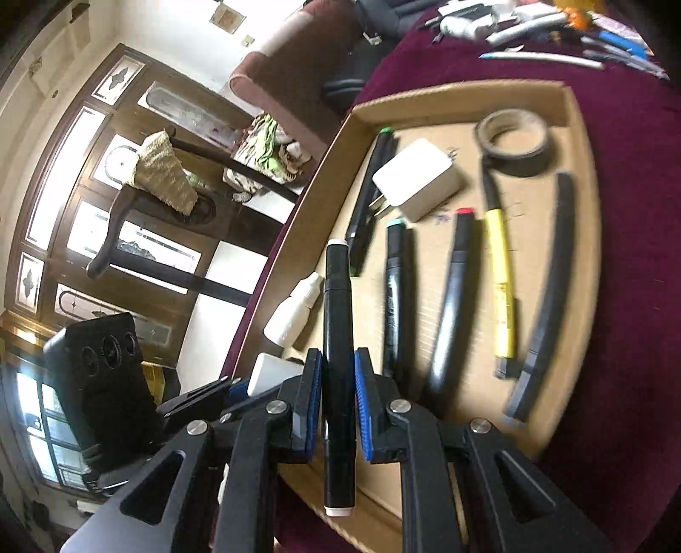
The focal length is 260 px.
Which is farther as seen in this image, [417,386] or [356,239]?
[356,239]

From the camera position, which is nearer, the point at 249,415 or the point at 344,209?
the point at 249,415

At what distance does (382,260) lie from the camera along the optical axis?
184mm

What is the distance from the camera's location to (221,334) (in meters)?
1.911

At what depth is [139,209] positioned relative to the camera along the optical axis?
1.407 feet

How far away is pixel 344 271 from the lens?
0.142 meters

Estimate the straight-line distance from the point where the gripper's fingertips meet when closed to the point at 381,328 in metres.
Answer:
0.048

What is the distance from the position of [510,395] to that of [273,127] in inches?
58.55

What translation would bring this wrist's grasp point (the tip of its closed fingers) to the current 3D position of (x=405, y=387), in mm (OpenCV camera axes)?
(38, 22, 9)

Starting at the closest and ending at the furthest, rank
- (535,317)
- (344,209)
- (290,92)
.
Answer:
(535,317), (344,209), (290,92)

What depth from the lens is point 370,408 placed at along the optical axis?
79 mm

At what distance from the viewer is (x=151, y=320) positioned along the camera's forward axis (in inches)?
94.33

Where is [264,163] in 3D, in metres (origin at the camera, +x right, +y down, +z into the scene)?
(-0.462, -0.771, 1.466)

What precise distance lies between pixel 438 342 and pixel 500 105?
17.8 centimetres

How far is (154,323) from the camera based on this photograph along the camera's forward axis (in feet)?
7.952

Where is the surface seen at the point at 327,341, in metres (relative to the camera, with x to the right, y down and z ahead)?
(-0.005, 0.026, 0.124)

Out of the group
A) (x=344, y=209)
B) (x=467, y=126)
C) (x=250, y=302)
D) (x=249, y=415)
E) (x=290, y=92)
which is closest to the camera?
(x=249, y=415)

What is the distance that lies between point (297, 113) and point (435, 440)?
1295 millimetres

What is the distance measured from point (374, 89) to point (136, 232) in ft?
9.285

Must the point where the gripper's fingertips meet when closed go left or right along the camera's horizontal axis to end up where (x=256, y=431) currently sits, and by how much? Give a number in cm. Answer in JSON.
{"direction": "left", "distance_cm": 2.5}

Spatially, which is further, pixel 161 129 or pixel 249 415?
pixel 161 129

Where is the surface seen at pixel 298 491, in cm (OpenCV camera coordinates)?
(-2.4, 12.3, 12.0)

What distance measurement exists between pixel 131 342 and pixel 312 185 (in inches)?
7.71

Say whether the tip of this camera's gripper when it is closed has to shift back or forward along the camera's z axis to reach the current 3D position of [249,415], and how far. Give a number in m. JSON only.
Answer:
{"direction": "back", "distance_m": 0.056}

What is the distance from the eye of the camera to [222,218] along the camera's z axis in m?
0.552

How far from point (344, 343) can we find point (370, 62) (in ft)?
4.174

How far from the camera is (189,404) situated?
5.88 inches
